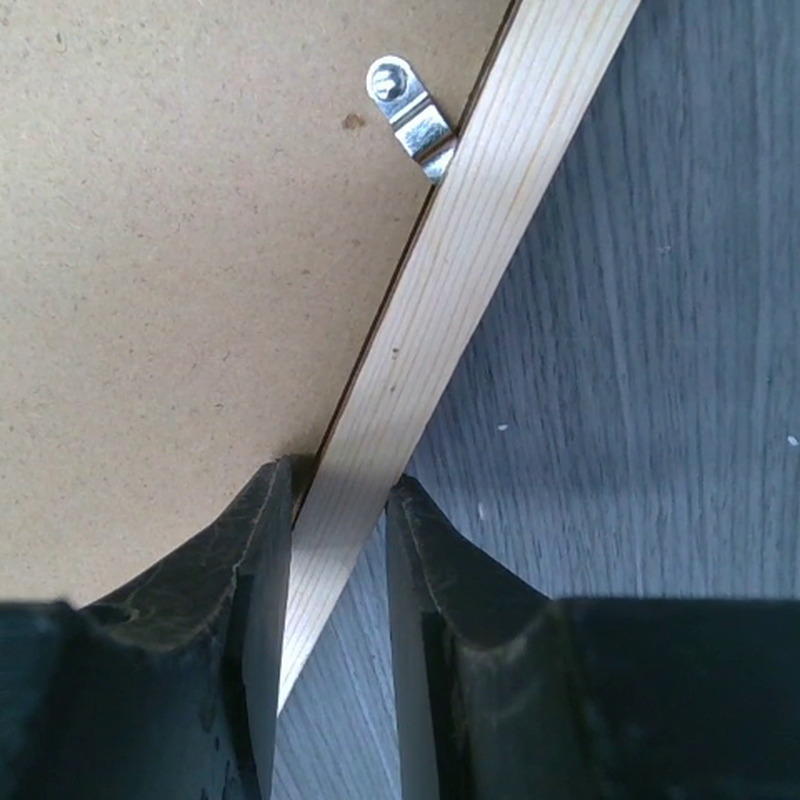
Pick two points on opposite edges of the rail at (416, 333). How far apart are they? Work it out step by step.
Real size: about 1.6 cm
Edge pixels: (381, 316), (460, 355)
Apparent size = sqrt((460 - 381)^2 + (355 - 316)^2) = 88 px
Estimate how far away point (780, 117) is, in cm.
11.7
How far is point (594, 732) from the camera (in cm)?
3.3
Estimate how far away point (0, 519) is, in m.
0.172
